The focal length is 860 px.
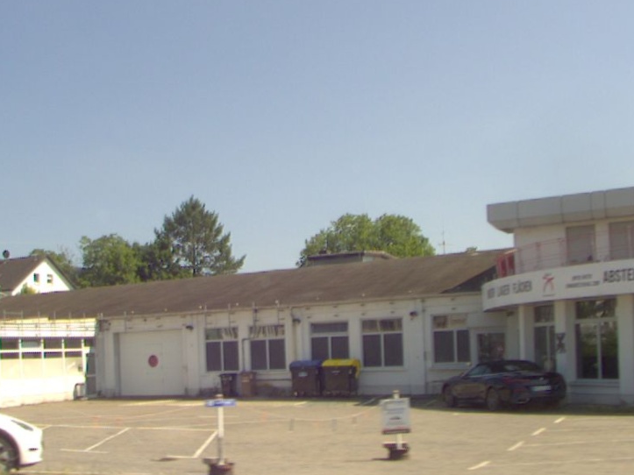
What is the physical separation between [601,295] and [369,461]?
1140 cm

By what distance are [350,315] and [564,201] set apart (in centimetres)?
899

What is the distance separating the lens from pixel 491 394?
80.8 ft

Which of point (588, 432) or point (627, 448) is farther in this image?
point (588, 432)

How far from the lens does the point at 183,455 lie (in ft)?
55.6

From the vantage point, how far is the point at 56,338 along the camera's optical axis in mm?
37169

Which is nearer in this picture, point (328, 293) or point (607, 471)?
point (607, 471)

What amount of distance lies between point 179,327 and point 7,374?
8096 millimetres

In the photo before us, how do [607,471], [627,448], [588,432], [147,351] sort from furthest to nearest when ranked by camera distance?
[147,351]
[588,432]
[627,448]
[607,471]

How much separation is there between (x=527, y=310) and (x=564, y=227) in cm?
518

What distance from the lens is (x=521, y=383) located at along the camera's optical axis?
2386cm

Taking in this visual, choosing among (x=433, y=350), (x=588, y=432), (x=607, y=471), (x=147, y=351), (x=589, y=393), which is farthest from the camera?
(x=147, y=351)

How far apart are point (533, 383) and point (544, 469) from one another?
1041cm

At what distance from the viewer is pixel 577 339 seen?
26288mm

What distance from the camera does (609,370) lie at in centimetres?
2568

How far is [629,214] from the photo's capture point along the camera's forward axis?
31.1 m

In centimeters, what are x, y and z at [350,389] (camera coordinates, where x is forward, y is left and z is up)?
(3384, -126, -575)

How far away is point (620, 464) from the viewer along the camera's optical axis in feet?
45.3

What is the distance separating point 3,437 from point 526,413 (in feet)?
52.9

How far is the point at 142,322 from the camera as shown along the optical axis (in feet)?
129

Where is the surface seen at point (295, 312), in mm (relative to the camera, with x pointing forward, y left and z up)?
(36195, 941, -3034)

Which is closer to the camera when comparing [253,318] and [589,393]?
[589,393]

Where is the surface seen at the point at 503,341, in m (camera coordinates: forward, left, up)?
(32.94, -6.79, -3.78)
